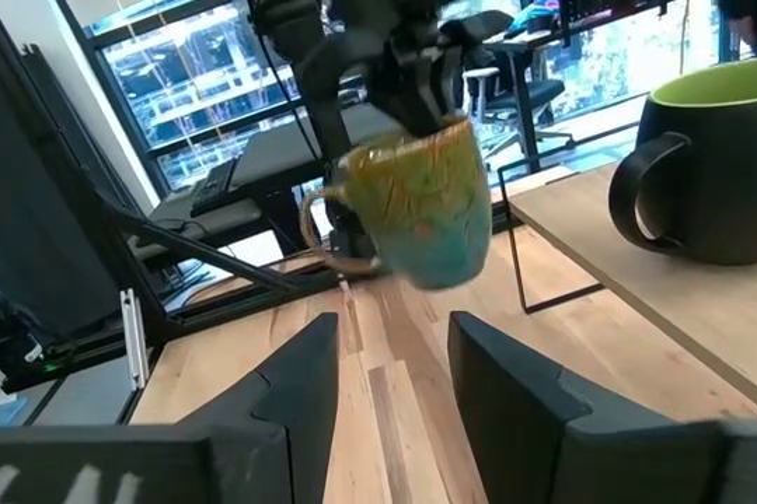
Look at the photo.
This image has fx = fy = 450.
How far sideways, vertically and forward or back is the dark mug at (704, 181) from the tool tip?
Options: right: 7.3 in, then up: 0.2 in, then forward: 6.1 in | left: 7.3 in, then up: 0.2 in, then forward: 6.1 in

right: 7.3 in, then up: 0.2 in, then forward: 6.1 in

